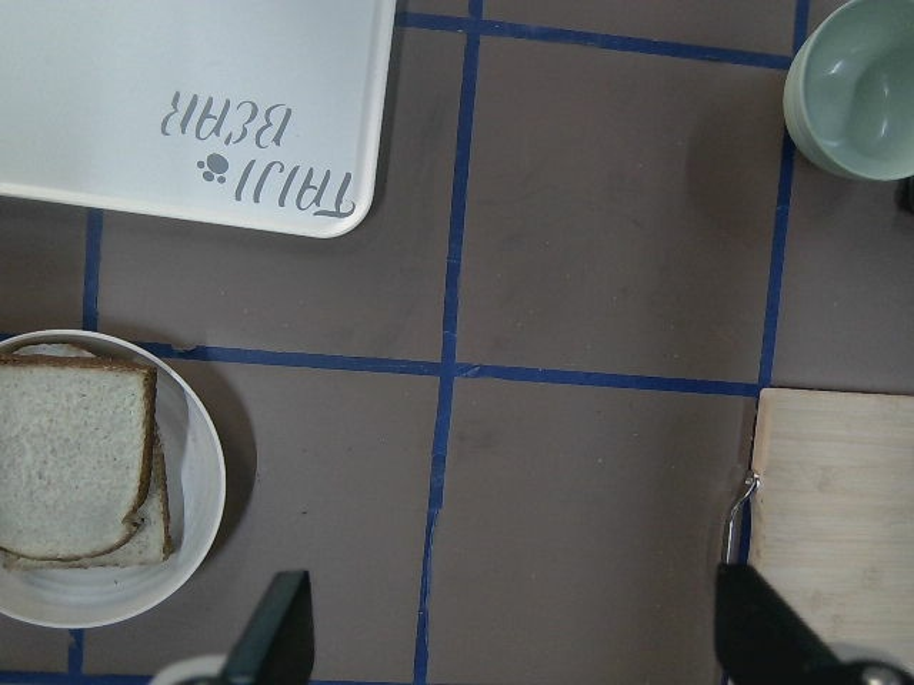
Prompt: In order to align with the bread at <77, 414>, should the arm translate left or right?
Response: In this image, the bread at <77, 414> sits on the gripper's left.

Prompt: Please state the horizontal and vertical adjustment that aligns the gripper's axis with the plate at <54, 598>. Measure in cm.
Response: The lateral and vertical move bringing the gripper in line with the plate at <54, 598> is 29.1cm left and 14.4cm down.

Prompt: How much farther forward along the approach axis is the plate at <54, 598> than the fingertips in cm?
Response: The approach-axis offset between the TCP and the plate at <54, 598> is 28.1cm.

